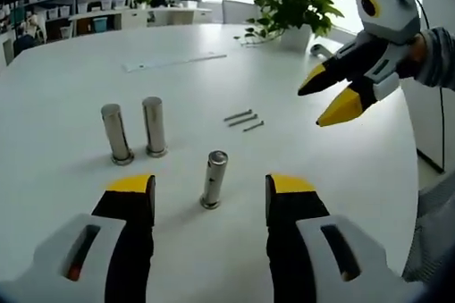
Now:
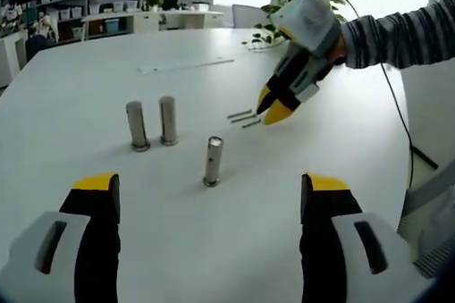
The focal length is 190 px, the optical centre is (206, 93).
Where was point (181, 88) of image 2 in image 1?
[168, 87]
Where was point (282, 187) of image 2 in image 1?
hidden
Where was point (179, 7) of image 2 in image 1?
[167, 4]
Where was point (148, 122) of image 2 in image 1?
[129, 129]
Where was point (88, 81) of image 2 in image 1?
[69, 81]
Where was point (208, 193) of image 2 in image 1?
[207, 217]
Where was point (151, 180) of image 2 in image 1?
hidden
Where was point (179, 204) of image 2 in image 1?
[171, 232]
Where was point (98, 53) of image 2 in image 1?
[82, 50]
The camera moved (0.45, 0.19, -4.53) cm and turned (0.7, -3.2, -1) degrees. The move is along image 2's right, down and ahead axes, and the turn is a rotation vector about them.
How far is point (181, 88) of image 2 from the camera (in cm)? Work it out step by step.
In image 1: (168, 87)
Lens distortion: small
Corrected for the turn = (168, 87) rotated by (-0.7, 3.2, 1) degrees = (179, 89)
Parallax in x = 179 - 181 = -2 px, too small to triangulate
Estimated depth ≈ 39.7 cm
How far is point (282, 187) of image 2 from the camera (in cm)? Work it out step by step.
In image 1: hidden, so can't triangulate
Estimated depth ≈ 19.1 cm
